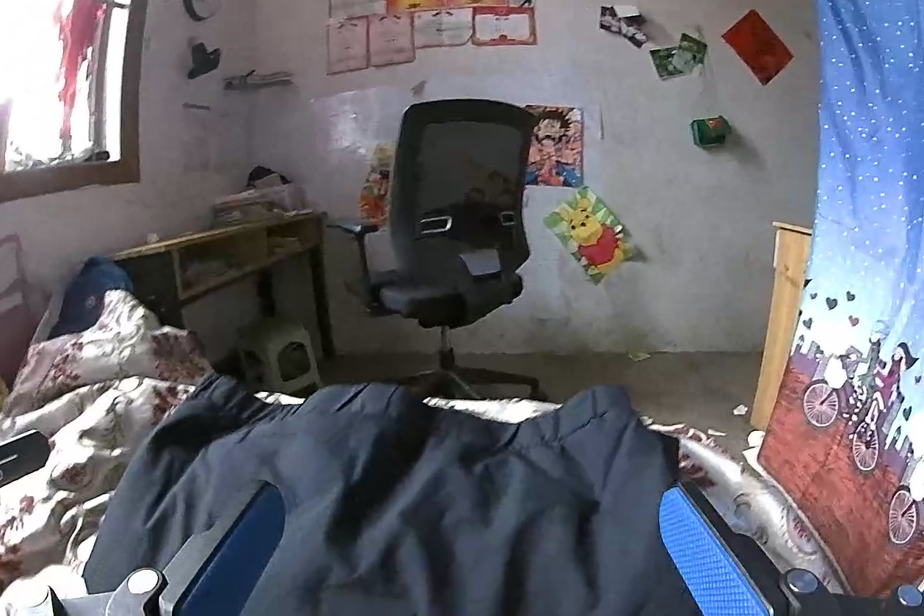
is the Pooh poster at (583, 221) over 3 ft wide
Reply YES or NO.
NO.

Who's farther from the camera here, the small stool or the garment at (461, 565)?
The small stool.

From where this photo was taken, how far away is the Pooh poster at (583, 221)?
6 ft.

